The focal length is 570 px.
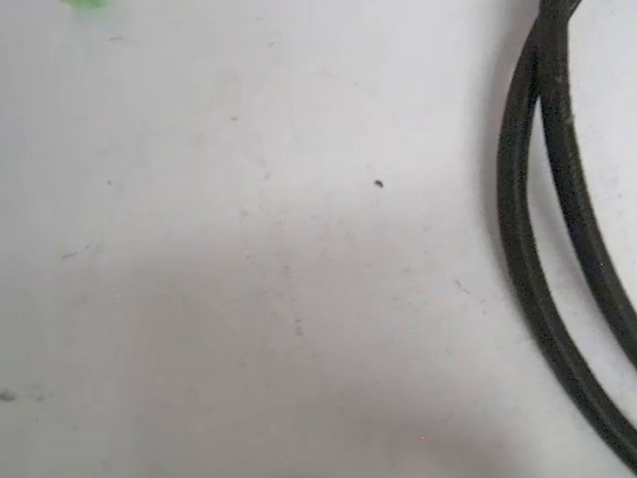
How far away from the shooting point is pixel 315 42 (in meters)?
0.137

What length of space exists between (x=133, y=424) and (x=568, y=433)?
0.289 ft

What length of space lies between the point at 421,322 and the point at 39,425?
7.6 cm

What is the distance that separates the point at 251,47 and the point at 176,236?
0.043 m

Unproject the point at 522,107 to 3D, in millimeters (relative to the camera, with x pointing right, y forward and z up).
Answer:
(44, 120, 26)

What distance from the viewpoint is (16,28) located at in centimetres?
14.0

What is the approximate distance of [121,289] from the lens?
12.4 cm

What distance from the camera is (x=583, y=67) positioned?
13.2 cm

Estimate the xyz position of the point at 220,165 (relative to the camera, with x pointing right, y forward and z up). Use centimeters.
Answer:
(-1.9, 13.0, 1.4)

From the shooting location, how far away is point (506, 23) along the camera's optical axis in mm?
136

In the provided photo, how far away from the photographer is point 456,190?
0.413 feet

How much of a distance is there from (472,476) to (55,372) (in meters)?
0.084

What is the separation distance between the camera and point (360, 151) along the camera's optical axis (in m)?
0.129

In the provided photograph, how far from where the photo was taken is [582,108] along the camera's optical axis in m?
0.129

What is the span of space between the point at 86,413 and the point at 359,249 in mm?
61

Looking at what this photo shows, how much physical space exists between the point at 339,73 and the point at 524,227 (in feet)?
0.173

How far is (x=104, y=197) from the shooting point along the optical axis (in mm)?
130

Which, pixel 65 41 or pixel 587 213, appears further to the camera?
pixel 65 41

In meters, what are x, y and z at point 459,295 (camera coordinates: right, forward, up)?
(0.031, 0.120, -0.012)
